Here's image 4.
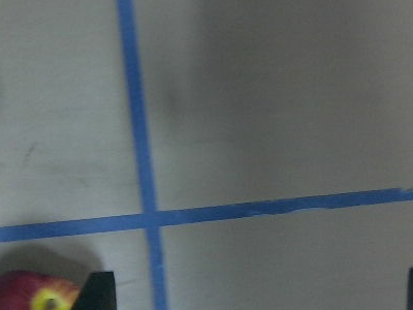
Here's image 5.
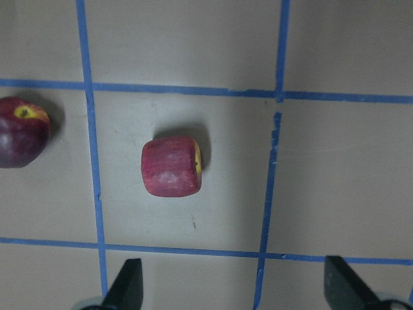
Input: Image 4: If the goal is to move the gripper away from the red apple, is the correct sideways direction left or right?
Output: Right.
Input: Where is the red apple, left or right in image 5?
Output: Left.
